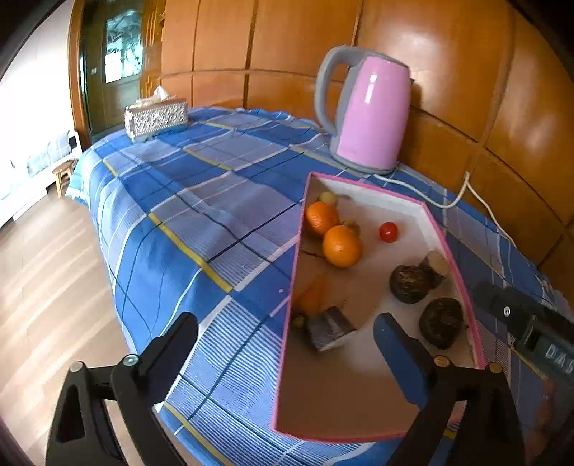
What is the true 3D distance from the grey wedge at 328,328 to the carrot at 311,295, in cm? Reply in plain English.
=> Between the grey wedge at 328,328 and the carrot at 311,295, the distance is 3.5 cm.
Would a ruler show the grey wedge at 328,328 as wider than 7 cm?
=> No.
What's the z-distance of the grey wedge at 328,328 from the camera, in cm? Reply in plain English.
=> The estimated depth of the grey wedge at 328,328 from the camera is 13.9 cm.
